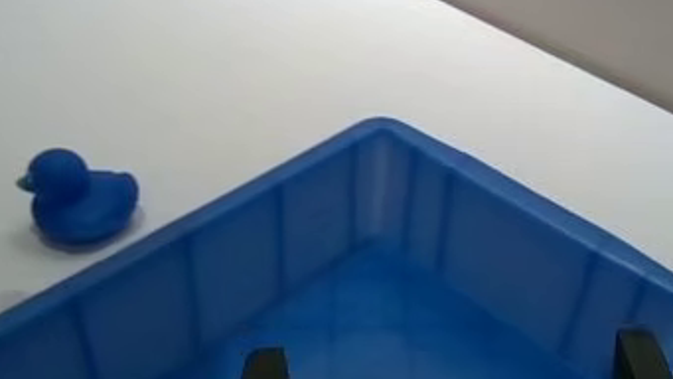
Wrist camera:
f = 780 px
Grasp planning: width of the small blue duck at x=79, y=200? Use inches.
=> 2.2 in, roughly.
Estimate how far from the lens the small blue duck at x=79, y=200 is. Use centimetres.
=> Somewhere near 37.9 cm.
